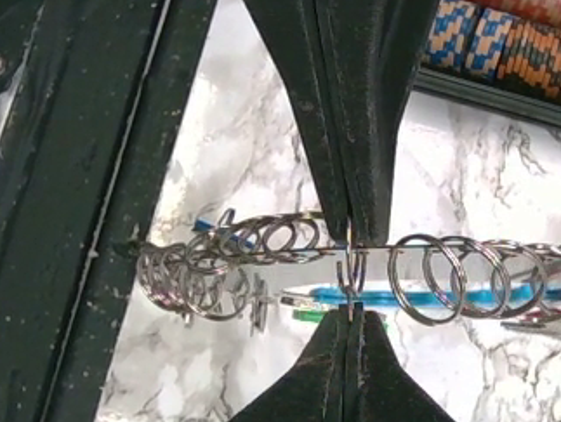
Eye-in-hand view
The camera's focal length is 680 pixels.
<question>Could you figure out which of point <402, 346> and point <294, 14> is farther away?</question>
<answer>Point <402, 346>.</answer>
<question>the camera and point <141, 165> less than 100 centimetres apart?</question>
<answer>Yes.</answer>
<question>How far away does point <61, 198> sit from the point where this was shot? Use cm.</question>
<answer>About 40.3 centimetres.</answer>
<question>For this image, determine the depth of point <521, 336>. Use cm.</question>
<answer>About 37.9 centimetres.</answer>
<question>Please compute the straight-line distance between point <39, 80> and point <221, 14>. Use cm.</question>
<answer>About 11.1 centimetres.</answer>
<question>I want to know how far point <221, 14> is from the camera. Use cm.</question>
<answer>About 42.2 centimetres.</answer>
<question>Calculate the distance from point <294, 14> to point <402, 346>. Use cm.</question>
<answer>About 28.2 centimetres.</answer>
<question>Where along the depth axis is point <39, 80>, counting from the camera? Use cm.</question>
<answer>About 41.5 centimetres.</answer>
